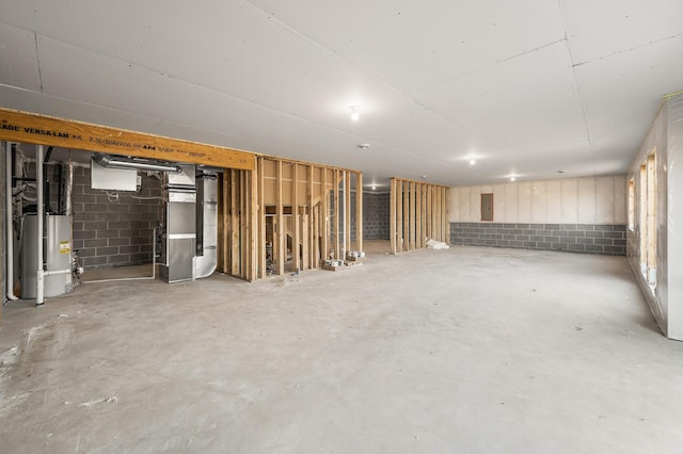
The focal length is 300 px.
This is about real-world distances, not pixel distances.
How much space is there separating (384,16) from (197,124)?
9.31ft

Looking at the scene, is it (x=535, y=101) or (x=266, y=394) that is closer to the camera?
(x=266, y=394)

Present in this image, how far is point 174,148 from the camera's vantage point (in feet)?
14.5

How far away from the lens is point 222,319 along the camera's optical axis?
336cm

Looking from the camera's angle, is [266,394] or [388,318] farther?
[388,318]

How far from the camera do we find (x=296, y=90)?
275 centimetres

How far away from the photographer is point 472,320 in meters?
3.29

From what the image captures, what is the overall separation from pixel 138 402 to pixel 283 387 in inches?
34.9

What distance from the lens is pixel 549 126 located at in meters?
3.92

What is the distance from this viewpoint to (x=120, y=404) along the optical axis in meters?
1.85

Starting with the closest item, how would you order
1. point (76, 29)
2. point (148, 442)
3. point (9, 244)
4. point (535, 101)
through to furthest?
point (148, 442) < point (76, 29) < point (535, 101) < point (9, 244)

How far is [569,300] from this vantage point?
4.07 m

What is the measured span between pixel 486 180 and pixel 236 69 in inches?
356

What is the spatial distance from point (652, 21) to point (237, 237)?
578 centimetres

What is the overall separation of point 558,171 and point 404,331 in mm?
7197

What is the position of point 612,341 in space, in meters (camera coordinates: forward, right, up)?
(2.75, 2.47, -1.05)

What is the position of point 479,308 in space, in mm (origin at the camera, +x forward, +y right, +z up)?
(3697, 1697, -1003)

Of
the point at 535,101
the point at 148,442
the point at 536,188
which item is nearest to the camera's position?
the point at 148,442

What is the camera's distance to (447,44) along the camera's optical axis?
79.7 inches

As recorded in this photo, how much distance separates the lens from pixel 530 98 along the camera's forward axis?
9.77ft

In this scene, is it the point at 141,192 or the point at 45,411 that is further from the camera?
the point at 141,192

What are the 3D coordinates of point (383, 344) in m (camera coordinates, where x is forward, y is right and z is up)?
(2.68, 0.38, -1.05)

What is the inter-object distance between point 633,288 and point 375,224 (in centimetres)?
983
